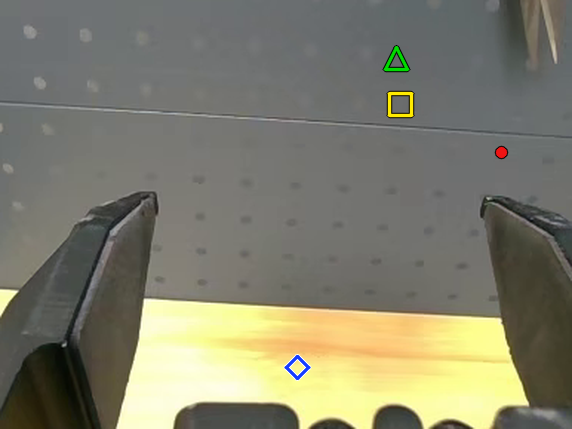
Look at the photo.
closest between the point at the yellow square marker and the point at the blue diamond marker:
the point at the yellow square marker
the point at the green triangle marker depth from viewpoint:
247 millimetres
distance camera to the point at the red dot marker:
277 millimetres
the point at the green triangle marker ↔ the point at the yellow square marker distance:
22 millimetres
